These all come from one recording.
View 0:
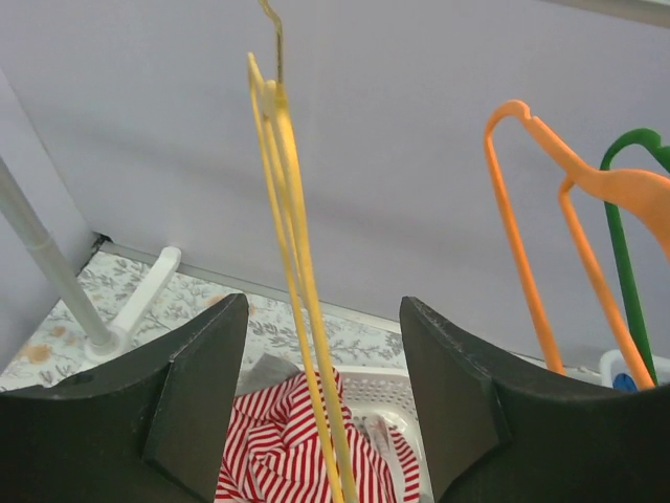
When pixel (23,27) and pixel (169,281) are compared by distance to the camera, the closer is pixel (23,27).
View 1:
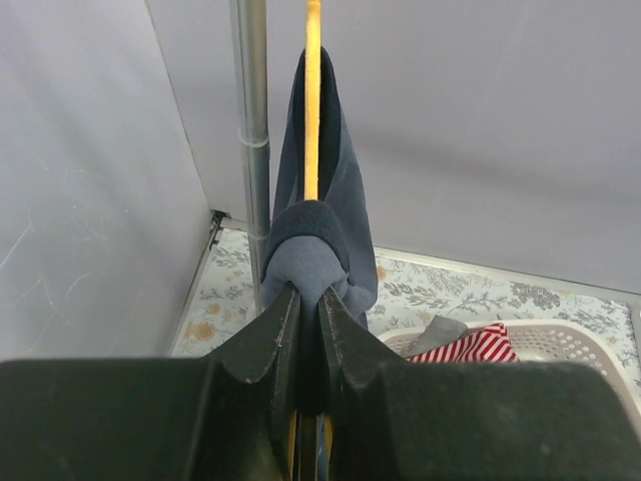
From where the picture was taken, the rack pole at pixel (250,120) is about 0.26 metres away.
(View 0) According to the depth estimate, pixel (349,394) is 0.54 metres from the camera.
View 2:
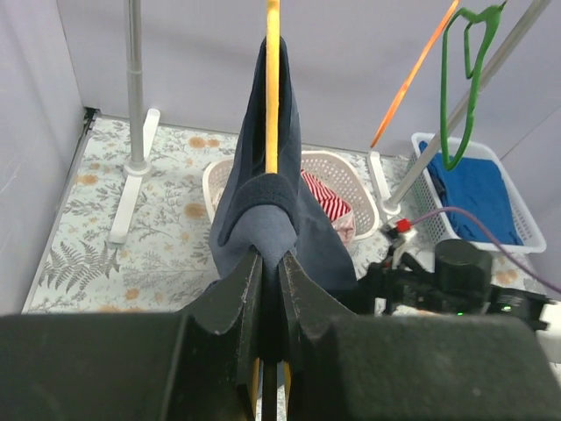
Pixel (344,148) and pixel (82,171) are 0.67 metres apart.
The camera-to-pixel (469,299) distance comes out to 0.46 metres.
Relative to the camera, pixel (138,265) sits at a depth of 0.63 metres.
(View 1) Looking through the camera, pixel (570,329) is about 0.54 metres away.
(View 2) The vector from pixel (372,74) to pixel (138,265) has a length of 0.66 metres.
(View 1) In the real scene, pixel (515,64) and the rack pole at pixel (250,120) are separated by 0.31 metres, point to point.
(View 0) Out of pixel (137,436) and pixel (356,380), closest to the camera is pixel (137,436).
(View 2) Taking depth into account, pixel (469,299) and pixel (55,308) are 0.63 metres apart.
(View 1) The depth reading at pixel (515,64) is 0.40 metres.
